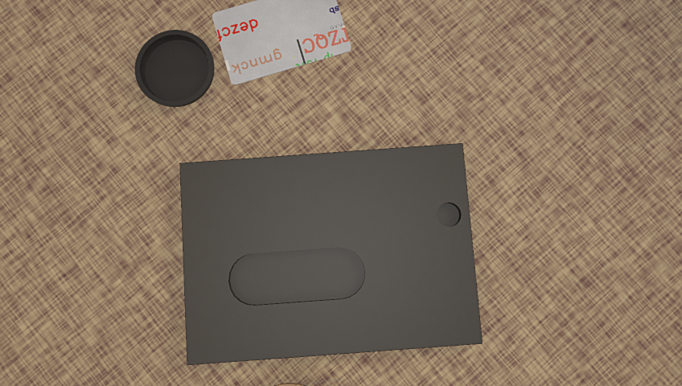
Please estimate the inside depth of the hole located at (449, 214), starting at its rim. About 0.6 cm.
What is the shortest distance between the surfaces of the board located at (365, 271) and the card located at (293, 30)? About 5.3 cm.
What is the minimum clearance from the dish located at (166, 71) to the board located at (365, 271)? About 3.9 cm.
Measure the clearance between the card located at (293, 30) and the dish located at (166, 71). About 0.8 cm.
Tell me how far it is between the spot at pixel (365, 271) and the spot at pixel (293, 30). About 17.1 cm.
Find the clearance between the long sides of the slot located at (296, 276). About 3.3 cm.
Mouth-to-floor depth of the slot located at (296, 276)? About 0.5 cm.
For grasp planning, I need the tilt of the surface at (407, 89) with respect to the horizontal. About 0 degrees.
